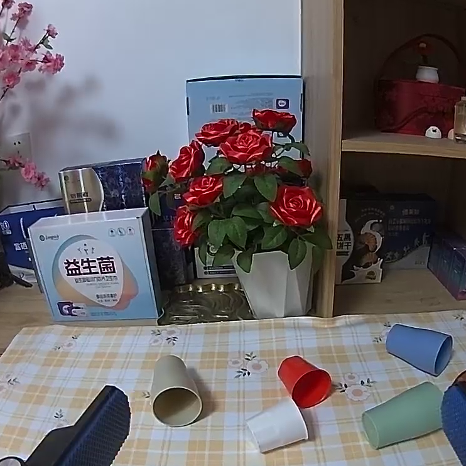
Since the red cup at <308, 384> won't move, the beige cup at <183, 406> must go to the right in the image to meet it.
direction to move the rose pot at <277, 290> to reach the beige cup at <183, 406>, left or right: left
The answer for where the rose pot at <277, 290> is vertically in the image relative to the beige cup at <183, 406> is up.
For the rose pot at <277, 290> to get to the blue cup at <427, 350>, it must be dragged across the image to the right.
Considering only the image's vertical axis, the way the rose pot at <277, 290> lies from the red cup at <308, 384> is up.
